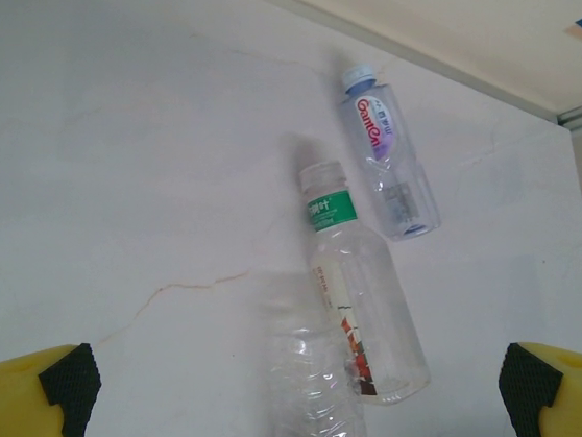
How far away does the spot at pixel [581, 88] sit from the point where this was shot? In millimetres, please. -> 656 mm.
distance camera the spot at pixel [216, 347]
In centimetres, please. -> That's 32 cm.
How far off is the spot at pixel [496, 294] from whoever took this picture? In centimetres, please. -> 52 cm or so.
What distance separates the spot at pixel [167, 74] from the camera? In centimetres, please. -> The depth is 34 cm.
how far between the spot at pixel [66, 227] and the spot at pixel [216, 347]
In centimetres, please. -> It's about 14 cm.
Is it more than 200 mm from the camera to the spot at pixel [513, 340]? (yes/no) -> yes
